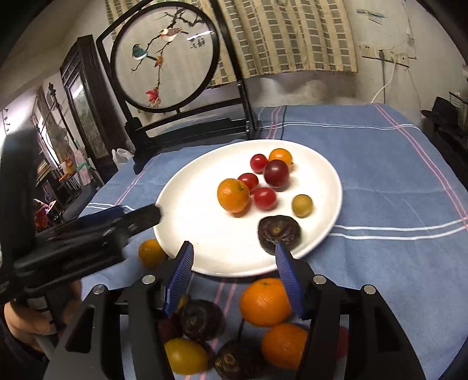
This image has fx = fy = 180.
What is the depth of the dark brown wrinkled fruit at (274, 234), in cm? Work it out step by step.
Actual span: about 4.3 cm
Opposite edges: (258, 239), (300, 228)
Apparent span = sqrt((300 - 258)^2 + (239 - 228)^2) = 43 px
Depth = focal length * actual span / apparent span = 180 * 4.3 / 43 = 18.0 cm
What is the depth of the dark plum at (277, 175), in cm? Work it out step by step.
Actual span: about 3.5 cm
Opposite edges: (263, 175), (289, 175)
Apparent span = 289 - 263 = 26 px
Depth = focal length * actual span / apparent span = 180 * 3.5 / 26 = 24.2 cm
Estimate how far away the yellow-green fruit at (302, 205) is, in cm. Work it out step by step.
Actual span: about 2.7 cm
Opposite edges: (302, 194), (302, 218)
Apparent span = 218 - 194 = 24 px
Depth = focal length * actual span / apparent span = 180 * 2.7 / 24 = 20.3 cm
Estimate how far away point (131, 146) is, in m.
1.412
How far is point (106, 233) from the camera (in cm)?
8.4
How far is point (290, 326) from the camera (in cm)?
10.2
